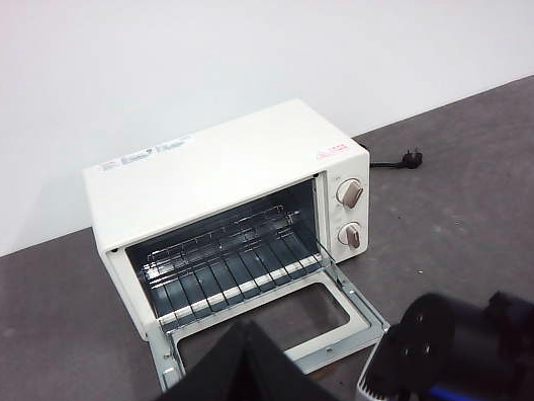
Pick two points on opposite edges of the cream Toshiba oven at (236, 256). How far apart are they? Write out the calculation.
Physical span ≈ 35.7 cm
Edges: (120, 295), (367, 214)
Span in pixels = √((367 - 120)² + (295 - 214)²) = 260 px
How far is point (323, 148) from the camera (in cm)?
61.2
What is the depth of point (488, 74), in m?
1.05
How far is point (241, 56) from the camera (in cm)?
83.5
